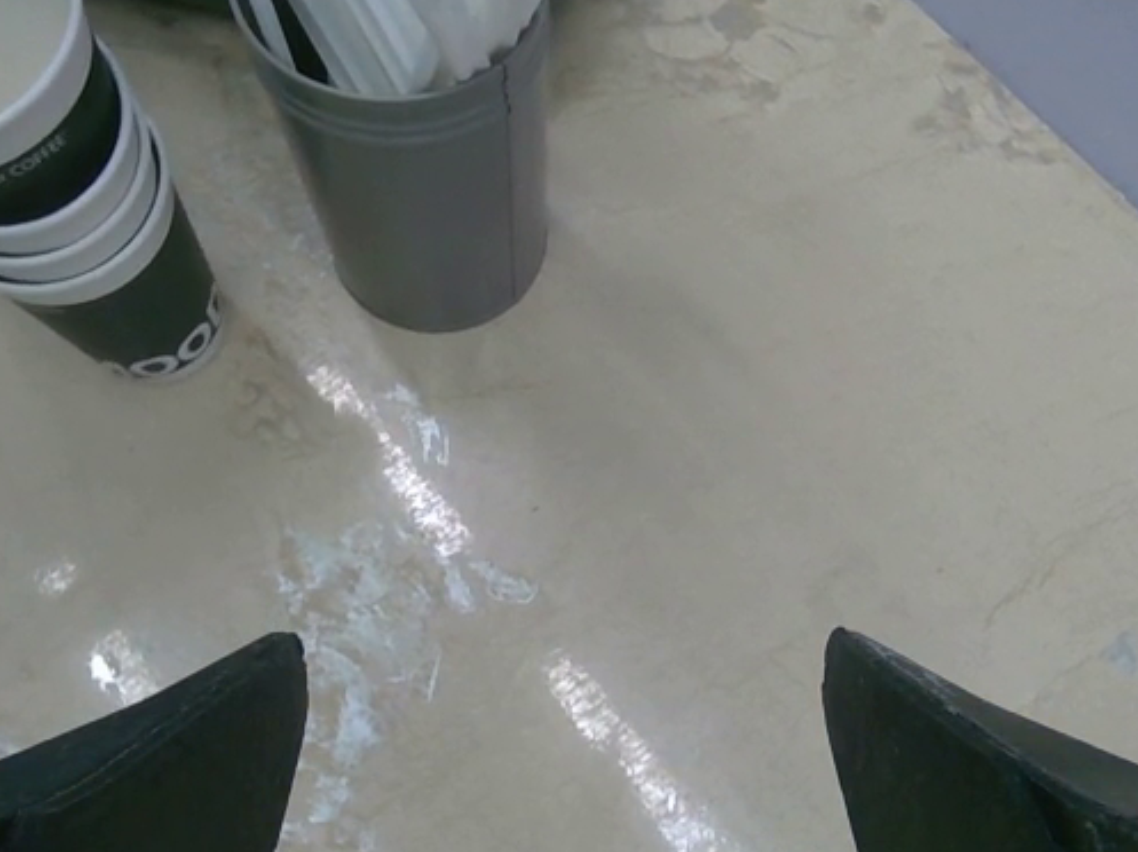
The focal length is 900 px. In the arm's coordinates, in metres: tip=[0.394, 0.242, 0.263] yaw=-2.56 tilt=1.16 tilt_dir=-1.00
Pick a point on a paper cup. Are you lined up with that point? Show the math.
Paper cup: pixel (67, 225)
Going straight down, the gripper lands at: (547, 748)
Error right in the image ≈ -0.163 m
Error up in the image ≈ 0.160 m
Image right, in the arm's axes = (cos(yaw), sin(yaw)) = (cos(-2.56), sin(-2.56)) = (-0.836, -0.549)
Image up, in the arm's axes = (-sin(yaw), cos(yaw)) = (0.549, -0.836)
Move = error right * image right + error up * image up = -0.163 * (-0.836, -0.549) + 0.160 * (0.549, -0.836) = (0.224, -0.044) m
Goal = tip + move = (0.394, 0.242) + (0.224, -0.044) = (0.618, 0.198) m
Length of the move = sqrt(0.224^2 + (-0.044)^2) = 0.228 m
Lined up (within 0.02 m)? 0.228 >= 0.02, so no
